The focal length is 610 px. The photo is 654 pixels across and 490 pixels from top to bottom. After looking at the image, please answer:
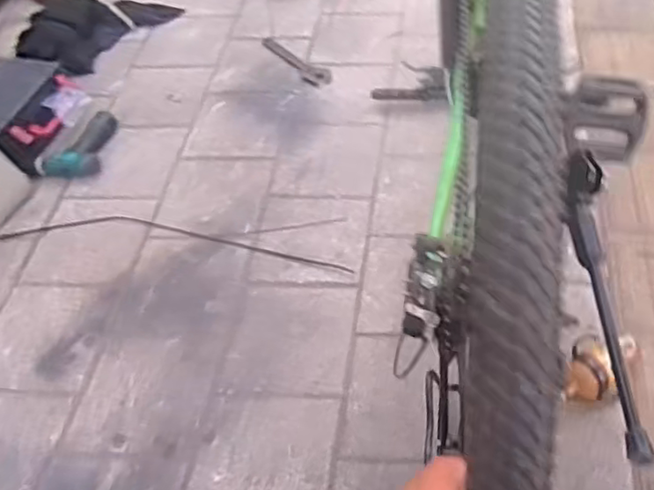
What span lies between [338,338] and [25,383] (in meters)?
0.591

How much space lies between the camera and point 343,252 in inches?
51.26

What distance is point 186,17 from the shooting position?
1945 millimetres

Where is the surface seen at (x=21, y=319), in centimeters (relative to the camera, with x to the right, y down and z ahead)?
(-58.8, 15.7, 134.3)

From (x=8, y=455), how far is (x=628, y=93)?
1.146 metres

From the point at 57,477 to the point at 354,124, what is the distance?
97.4 cm

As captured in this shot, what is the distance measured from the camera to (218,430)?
110.8 centimetres

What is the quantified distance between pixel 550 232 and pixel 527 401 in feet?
0.286

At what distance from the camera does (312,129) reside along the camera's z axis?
1571mm

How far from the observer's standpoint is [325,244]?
1329mm

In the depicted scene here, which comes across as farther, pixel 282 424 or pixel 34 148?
pixel 34 148

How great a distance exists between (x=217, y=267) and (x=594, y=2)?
1320mm

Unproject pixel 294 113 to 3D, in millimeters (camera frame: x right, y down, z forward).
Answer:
(-67, -325, 1617)

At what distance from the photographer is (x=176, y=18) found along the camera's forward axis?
1.935 metres

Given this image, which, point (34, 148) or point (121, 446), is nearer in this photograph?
point (121, 446)

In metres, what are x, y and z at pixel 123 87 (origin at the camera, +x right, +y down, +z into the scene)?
(-0.497, -0.393, 1.730)

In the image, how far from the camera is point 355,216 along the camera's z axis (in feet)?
4.500

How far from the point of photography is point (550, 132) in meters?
0.321

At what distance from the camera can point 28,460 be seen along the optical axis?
1.135 m

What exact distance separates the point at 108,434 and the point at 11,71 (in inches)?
38.74
